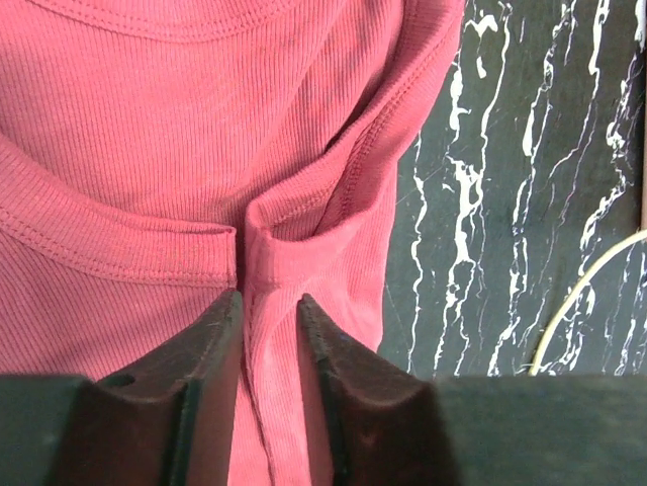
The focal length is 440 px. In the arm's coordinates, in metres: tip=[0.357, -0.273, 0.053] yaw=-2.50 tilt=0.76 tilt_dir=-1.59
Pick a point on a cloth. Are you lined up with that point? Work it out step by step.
Cloth: pixel (137, 151)
Going straight down, the gripper lands at: (232, 274)
Gap right in the picture ≈ -0.032 m
Gap up in the picture ≈ 0.049 m
Picture right, in the arm's axes = (cos(yaw), sin(yaw)) = (cos(-2.50), sin(-2.50)) = (-0.801, -0.598)
Picture up, in the arm's axes = (-sin(yaw), cos(yaw)) = (0.598, -0.801)
Move = gap right × picture right + gap up × picture up = -0.032 × (-0.801, -0.598) + 0.049 × (0.598, -0.801) = (0.055, -0.020) m
New position = tip + move = (0.357, -0.273) + (0.055, -0.020) = (0.412, -0.293) m
Distance to move = √(0.055² + (-0.020)²) = 0.059 m
Lined up (within 0.02 m)? 0.059 ≥ 0.02, so no
